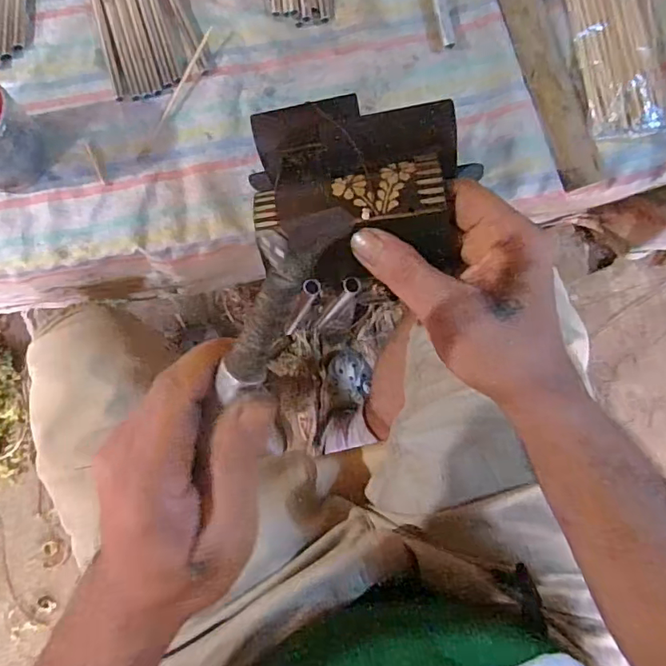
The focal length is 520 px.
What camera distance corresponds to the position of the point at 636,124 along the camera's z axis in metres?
0.448

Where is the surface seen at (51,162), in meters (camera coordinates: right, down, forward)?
(-0.237, -0.144, 0.404)

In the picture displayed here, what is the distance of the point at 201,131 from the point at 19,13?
0.645 ft

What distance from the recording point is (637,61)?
444mm

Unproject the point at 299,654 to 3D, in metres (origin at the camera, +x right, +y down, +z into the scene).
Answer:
(-0.029, 0.236, 0.418)

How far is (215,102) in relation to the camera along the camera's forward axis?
1.389 feet

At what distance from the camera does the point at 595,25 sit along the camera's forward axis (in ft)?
1.461

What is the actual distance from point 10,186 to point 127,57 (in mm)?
148

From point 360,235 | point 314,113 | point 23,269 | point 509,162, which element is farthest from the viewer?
point 509,162

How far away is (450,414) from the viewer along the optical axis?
0.471 m

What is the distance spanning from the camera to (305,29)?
43.2 centimetres

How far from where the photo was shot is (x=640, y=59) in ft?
1.459

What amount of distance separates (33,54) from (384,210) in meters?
0.369

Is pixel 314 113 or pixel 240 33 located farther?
pixel 240 33

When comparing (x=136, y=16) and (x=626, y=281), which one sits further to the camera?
(x=626, y=281)

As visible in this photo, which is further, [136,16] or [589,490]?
[136,16]

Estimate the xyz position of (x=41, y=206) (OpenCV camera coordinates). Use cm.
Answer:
(-24.3, -10.6, 40.1)

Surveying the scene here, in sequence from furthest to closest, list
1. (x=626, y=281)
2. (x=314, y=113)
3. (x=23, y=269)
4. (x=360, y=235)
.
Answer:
(x=626, y=281), (x=23, y=269), (x=314, y=113), (x=360, y=235)

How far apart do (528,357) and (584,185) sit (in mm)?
261

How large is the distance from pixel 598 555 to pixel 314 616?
216 millimetres

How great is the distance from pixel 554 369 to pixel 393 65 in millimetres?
309

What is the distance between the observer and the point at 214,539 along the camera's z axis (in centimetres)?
21.2

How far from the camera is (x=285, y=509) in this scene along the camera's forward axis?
46.3 cm
